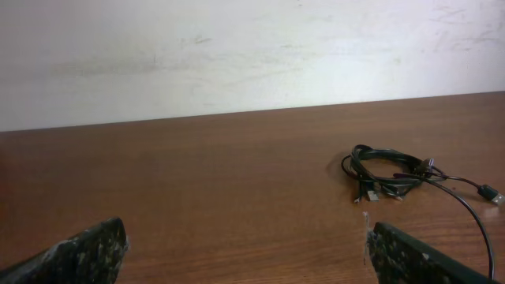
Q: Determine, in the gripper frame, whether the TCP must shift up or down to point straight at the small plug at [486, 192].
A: down
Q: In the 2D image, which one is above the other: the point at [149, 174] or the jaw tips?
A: the point at [149, 174]
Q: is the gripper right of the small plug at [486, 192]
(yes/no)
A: no
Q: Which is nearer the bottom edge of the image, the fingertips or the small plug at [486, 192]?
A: the fingertips
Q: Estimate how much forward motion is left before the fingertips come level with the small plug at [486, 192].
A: 19.6 cm
